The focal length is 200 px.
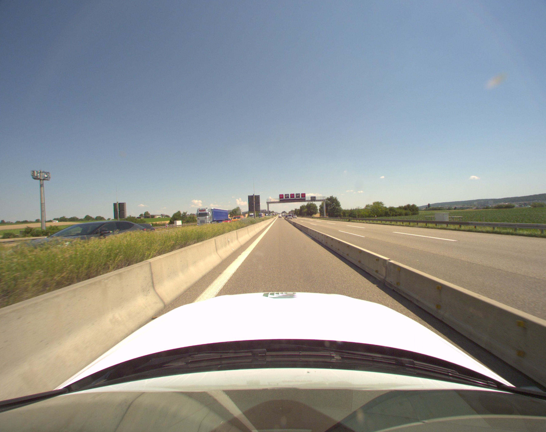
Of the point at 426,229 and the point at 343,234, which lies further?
the point at 426,229

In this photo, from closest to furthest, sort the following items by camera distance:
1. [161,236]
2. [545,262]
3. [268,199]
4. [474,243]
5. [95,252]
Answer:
[95,252] < [161,236] < [545,262] < [474,243] < [268,199]

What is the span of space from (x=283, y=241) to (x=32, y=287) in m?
10.5

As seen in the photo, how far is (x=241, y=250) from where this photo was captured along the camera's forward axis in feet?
29.9

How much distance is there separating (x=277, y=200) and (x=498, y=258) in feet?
218

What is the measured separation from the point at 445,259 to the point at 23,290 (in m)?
9.43

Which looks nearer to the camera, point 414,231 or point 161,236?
point 161,236

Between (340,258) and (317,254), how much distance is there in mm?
1104

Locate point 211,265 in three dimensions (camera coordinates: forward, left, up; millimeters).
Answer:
(5956, 1911, -1443)

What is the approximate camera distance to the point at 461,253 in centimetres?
774

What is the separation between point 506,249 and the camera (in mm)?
8242

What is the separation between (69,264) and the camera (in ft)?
10.0

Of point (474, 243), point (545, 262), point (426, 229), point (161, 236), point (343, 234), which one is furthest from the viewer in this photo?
point (426, 229)

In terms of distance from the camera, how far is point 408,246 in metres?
9.50

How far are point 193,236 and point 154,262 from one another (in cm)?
327

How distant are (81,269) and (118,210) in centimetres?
3669

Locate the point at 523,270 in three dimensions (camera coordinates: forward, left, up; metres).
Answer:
(5.26, -6.35, -1.41)

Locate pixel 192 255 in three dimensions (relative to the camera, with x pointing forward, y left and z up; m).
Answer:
(5.05, 2.09, -0.99)

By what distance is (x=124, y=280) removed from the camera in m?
2.87

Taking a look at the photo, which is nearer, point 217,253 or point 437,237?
point 217,253

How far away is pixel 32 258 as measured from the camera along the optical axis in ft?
10.7

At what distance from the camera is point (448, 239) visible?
1173cm

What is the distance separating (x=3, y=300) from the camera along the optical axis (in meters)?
1.83
